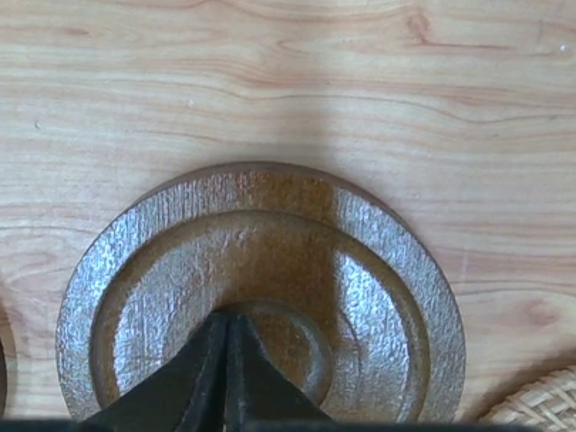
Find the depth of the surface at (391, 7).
5.3 inches
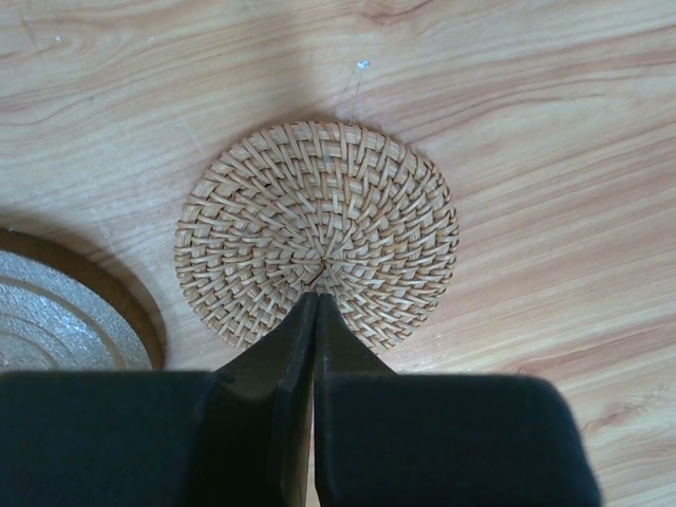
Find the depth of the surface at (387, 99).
5.1 inches
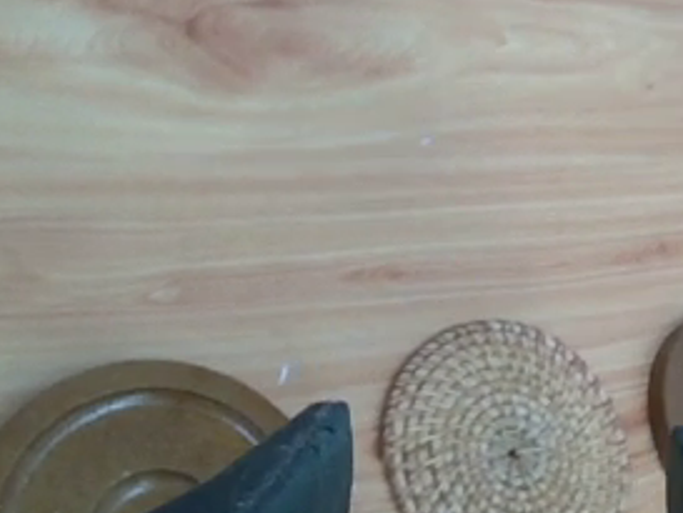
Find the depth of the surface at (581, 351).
15.7 inches
